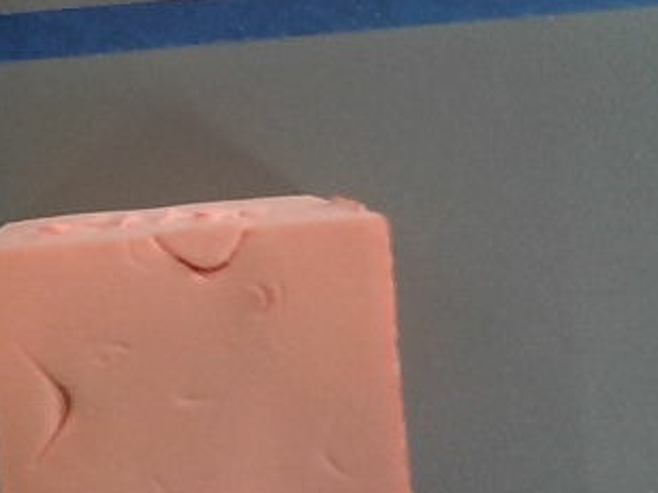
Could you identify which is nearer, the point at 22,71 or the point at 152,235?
the point at 152,235

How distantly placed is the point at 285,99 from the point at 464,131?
0.124 feet

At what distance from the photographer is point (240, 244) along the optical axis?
14.6 centimetres

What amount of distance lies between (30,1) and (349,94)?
0.07m

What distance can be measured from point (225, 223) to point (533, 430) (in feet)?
0.33

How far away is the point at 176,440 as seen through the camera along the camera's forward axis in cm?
14.8

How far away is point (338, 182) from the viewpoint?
203 mm

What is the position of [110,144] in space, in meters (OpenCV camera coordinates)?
(-0.043, -0.020, 0.192)

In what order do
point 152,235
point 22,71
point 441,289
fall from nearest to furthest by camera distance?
point 152,235
point 22,71
point 441,289

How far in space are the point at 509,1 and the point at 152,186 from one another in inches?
3.25

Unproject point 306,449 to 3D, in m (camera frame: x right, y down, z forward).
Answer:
(-0.004, 0.030, 0.152)

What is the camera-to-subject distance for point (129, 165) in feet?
0.64

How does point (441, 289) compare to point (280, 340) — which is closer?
point (280, 340)

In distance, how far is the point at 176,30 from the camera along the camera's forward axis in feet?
0.63

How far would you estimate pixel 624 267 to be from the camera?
8.59 inches

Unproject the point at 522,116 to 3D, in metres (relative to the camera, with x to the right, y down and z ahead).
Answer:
(0.039, -0.027, 0.210)

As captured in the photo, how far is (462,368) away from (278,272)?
76 mm

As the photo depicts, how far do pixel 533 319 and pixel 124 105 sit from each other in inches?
3.75

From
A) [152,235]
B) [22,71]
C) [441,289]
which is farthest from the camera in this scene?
[441,289]

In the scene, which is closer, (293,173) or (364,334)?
(364,334)

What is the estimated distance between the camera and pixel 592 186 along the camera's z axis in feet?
0.70

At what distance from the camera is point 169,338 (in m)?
0.15

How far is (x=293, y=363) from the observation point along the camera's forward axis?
0.15 meters
